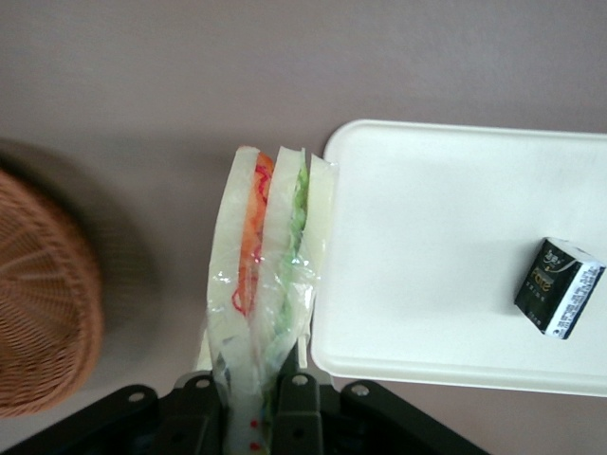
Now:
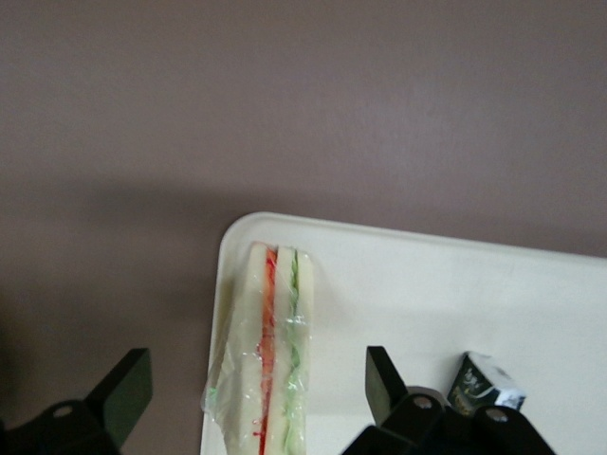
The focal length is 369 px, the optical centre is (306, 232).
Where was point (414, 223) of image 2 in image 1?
[500, 119]
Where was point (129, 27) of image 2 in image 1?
out of view
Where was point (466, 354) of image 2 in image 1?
[545, 239]
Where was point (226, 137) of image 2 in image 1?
[323, 52]
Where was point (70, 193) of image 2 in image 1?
[189, 117]
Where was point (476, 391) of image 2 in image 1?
[557, 266]
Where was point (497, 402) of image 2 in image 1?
[578, 273]
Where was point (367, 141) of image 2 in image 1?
[456, 42]
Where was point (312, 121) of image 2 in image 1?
[403, 27]
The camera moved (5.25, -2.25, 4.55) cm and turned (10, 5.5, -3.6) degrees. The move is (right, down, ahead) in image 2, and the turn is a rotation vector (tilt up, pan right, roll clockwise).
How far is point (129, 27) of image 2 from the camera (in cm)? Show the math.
In image 1: out of view, so can't triangulate
Depth ≈ 26.5 cm
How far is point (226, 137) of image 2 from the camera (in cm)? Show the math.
In image 1: (323, 52)
Lens distortion: small
Corrected for the turn = (323, 52) rotated by (-10, -5.5, 3.6) degrees = (296, 127)
Parallax in x = 296 - 226 = 70 px
Pixels from centre = 296 - 306 = -10 px
Depth = (focal length × move right - pixels from centre × move ahead) / parallax = (369 × 5.25 - (-10) × 4.55) / 70 = (1937.25 - (-45.5)) / 70 = 1982.75 / 70 = 28.3 cm
